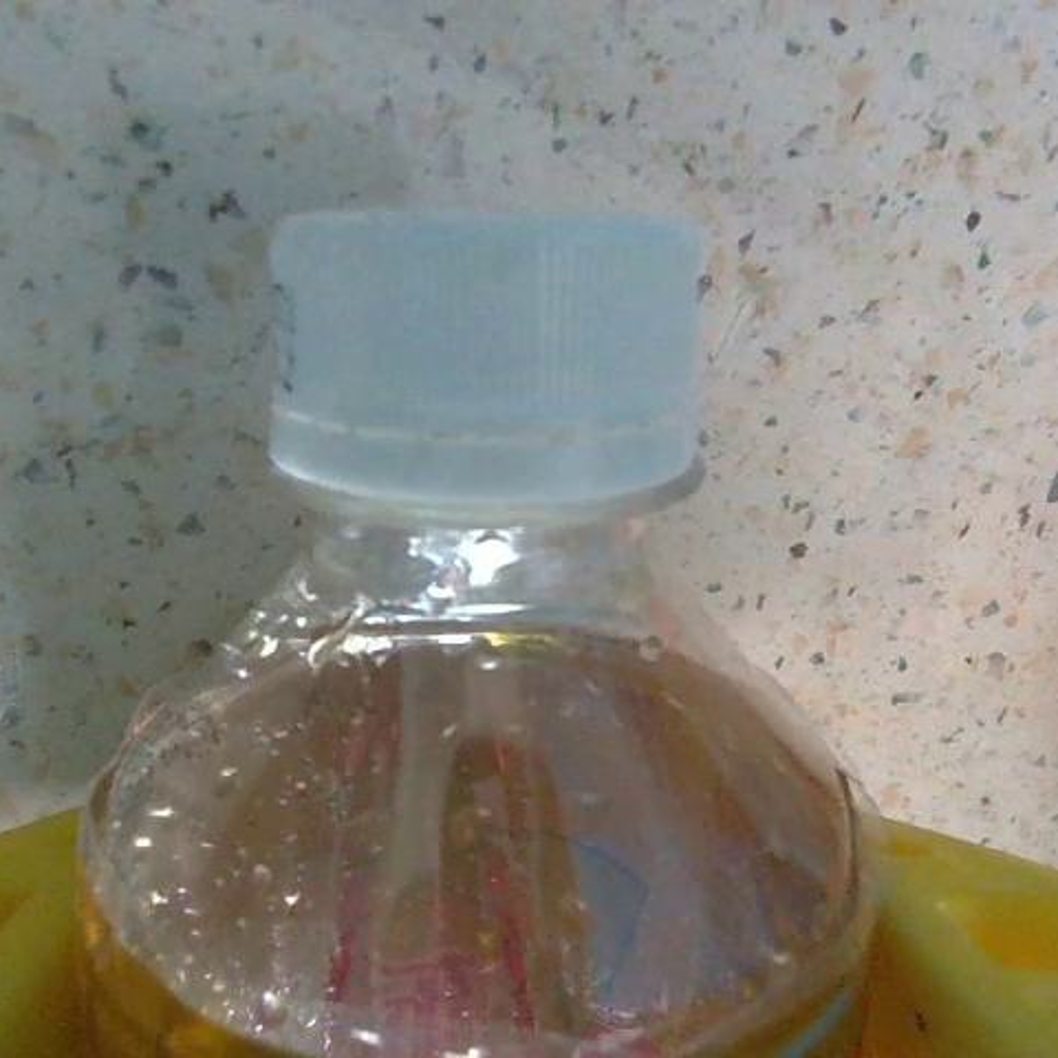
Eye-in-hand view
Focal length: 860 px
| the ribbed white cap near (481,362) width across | 3.2 cm |
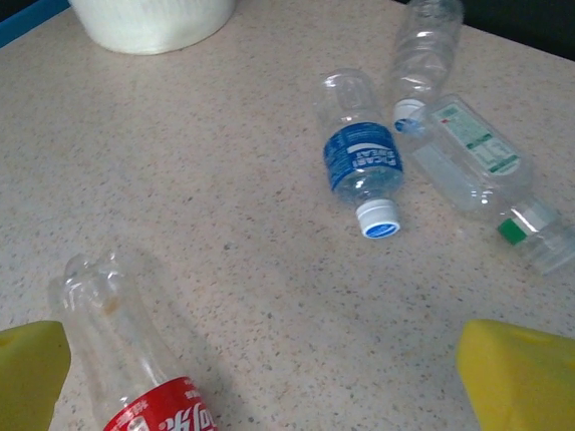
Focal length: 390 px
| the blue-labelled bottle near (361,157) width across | 5.9 cm |
